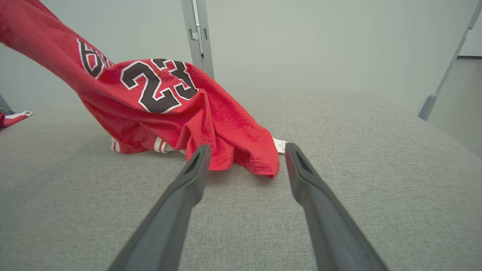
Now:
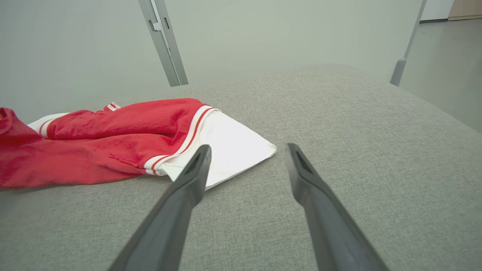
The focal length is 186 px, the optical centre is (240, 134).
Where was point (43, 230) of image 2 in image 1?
[77, 220]
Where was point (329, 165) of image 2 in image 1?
[363, 200]
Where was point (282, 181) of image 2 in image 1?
hidden
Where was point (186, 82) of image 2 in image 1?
hidden
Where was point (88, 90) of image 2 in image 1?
hidden
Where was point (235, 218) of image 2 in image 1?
[265, 240]
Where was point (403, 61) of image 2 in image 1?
[434, 97]
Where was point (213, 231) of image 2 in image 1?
[243, 250]
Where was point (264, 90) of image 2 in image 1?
[296, 111]
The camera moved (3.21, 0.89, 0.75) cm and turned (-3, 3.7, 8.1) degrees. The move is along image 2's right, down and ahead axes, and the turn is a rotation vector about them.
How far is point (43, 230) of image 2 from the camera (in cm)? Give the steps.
In image 1: (77, 220)
Lens distortion: too large to triangulate
Estimated depth ≈ 18.8 cm
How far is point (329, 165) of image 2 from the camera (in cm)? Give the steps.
In image 1: (363, 200)
Lens distortion: small
Without the rotation = (363, 200) rotated by (3, -3.7, -8.1) degrees = (352, 171)
Disparity in x = 352 - 329 = 23 px
Pixels from centre = 352 - 240 = 112 px
Depth = (focal length × move right - pixels from centre × move ahead) / disparity = (186 × 3.21 - 112 × 0.75) / 23 = (597.06 - 84) / 23 = 513.06 / 23 = 22.3 cm
